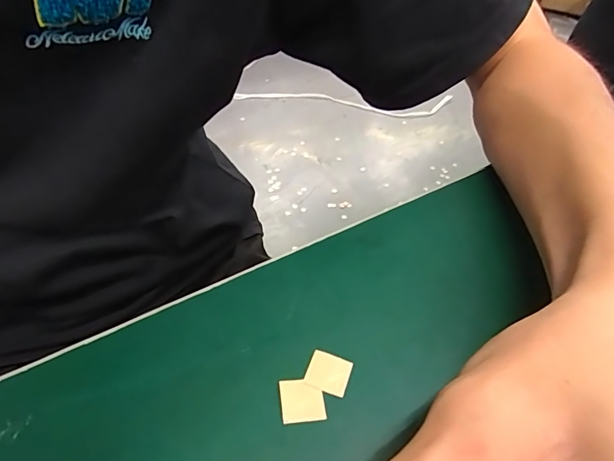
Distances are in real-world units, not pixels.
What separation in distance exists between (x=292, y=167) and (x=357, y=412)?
1396 millimetres

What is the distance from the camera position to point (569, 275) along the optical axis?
0.144m

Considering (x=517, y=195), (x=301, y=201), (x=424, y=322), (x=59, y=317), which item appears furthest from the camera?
(x=301, y=201)

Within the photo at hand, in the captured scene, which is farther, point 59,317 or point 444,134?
point 444,134

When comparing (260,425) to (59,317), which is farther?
(59,317)

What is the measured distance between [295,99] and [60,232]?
1643 mm

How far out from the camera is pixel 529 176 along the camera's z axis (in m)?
0.207

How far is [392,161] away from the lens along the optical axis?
1624 mm

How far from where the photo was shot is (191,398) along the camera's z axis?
14.7 centimetres

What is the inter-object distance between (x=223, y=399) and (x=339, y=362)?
0.045 metres

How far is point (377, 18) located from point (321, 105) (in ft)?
5.363

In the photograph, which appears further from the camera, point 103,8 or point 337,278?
point 103,8

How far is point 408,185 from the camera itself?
1.508 metres

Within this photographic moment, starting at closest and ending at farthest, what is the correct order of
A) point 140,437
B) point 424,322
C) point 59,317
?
point 140,437
point 424,322
point 59,317

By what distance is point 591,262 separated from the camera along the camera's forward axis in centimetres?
13.5

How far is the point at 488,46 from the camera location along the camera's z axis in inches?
10.65

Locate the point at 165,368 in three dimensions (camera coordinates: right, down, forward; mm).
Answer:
(-53, 52, 155)

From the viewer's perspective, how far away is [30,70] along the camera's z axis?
0.246 metres

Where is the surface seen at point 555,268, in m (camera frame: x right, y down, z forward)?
(0.096, 0.015, 0.160)

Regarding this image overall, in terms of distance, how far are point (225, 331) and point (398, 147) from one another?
1645mm

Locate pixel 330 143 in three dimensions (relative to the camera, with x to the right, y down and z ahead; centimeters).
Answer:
(9.6, -35.4, 168.3)

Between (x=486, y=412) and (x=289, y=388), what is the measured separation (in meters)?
0.072

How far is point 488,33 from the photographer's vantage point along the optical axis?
26.5 cm
